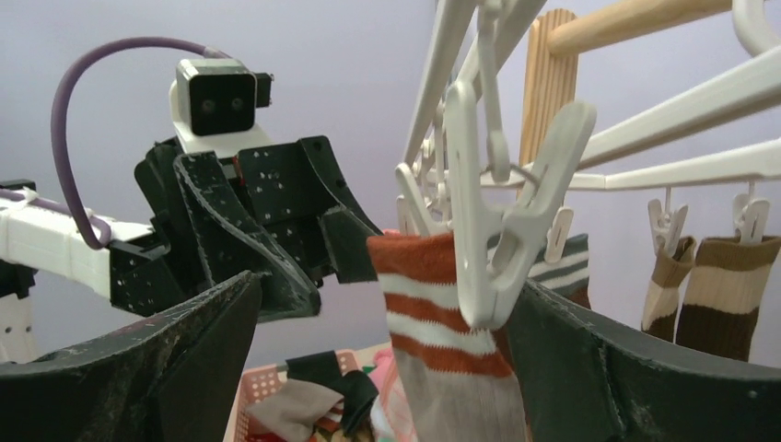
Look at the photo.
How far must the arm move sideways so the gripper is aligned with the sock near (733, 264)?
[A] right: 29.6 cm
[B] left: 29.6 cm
A
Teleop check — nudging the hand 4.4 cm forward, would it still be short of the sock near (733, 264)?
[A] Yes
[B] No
A
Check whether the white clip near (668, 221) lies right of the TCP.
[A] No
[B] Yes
B
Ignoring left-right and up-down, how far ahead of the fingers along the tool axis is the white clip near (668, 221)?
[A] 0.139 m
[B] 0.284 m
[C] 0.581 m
A
